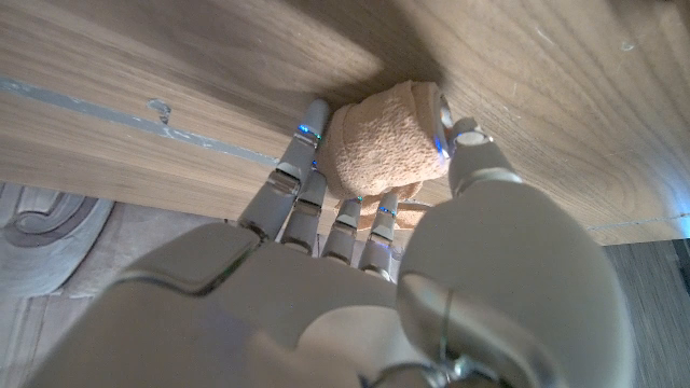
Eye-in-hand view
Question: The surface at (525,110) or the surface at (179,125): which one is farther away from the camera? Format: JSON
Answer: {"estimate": "surface at (179,125)"}

